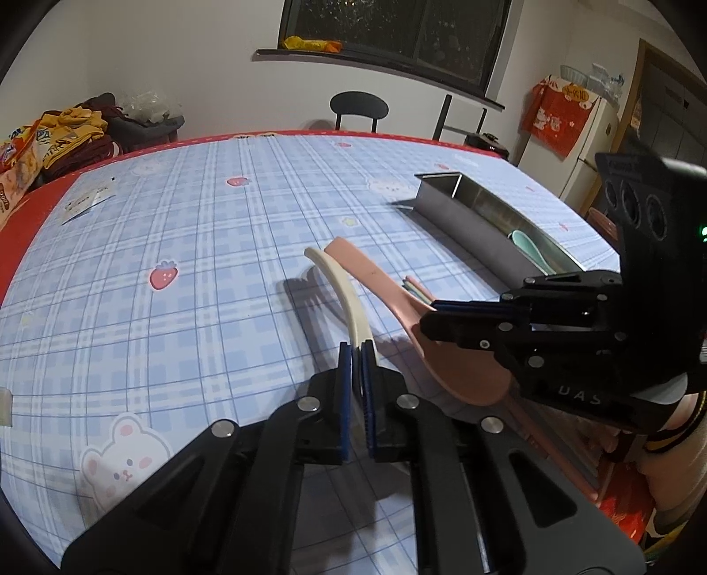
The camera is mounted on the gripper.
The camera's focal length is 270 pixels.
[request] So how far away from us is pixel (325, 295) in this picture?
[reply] About 189 millimeters
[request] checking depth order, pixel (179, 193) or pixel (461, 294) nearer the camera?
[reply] Pixel (461, 294)
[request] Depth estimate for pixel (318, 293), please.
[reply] About 191 millimeters
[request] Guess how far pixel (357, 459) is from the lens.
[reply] About 116 millimeters
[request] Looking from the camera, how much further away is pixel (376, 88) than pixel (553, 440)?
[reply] About 962 millimeters
